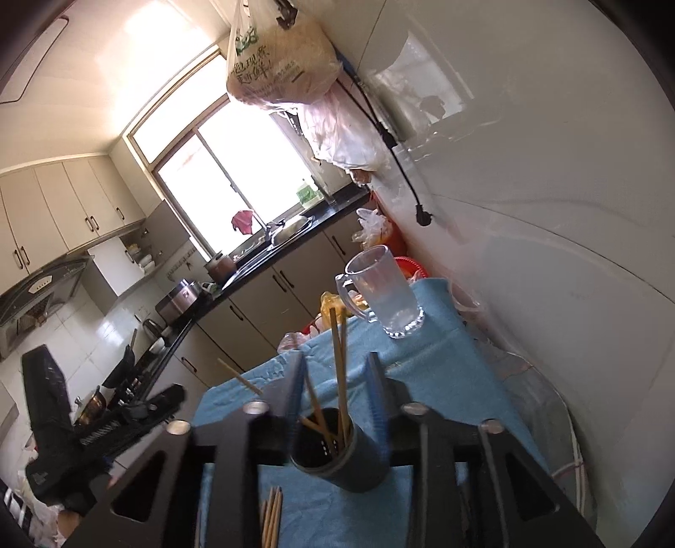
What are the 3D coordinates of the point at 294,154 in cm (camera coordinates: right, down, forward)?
(-29.3, -104.7, 176.2)

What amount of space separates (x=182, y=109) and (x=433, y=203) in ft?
7.468

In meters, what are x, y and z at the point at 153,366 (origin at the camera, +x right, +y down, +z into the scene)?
(-1.058, 0.441, 1.221)

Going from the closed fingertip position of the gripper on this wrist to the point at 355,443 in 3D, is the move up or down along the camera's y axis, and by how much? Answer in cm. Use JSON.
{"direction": "down", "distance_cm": 11.2}

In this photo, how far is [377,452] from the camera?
25.4cm

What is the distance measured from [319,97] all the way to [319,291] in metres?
1.222

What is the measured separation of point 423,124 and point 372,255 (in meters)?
0.239

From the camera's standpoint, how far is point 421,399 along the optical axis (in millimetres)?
319

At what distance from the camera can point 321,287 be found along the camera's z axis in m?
1.565

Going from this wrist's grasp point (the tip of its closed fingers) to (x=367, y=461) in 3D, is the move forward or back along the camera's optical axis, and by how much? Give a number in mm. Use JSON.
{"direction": "forward", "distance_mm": 104}

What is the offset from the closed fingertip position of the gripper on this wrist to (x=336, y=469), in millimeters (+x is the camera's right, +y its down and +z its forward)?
(3, 138, 82)

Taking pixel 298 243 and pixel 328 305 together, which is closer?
pixel 328 305

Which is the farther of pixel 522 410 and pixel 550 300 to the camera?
pixel 522 410

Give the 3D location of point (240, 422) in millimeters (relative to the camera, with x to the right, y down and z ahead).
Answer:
(-30, 42, 72)

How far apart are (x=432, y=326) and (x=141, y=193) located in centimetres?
245.8

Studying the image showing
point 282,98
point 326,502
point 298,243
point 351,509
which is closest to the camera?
point 351,509

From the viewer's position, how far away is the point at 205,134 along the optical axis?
5.447 feet

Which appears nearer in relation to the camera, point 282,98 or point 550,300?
point 550,300

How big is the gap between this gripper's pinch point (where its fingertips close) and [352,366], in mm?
346

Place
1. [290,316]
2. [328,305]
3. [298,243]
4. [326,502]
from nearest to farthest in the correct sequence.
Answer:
[326,502] < [328,305] < [298,243] < [290,316]

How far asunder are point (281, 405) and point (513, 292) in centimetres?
41.6

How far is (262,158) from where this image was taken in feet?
5.832

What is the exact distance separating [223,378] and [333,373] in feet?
4.729

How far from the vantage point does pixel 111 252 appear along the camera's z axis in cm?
137.5

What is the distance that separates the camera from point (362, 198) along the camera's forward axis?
4.372 ft

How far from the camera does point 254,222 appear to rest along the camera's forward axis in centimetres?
189.2

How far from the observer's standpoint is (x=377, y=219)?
1.158m
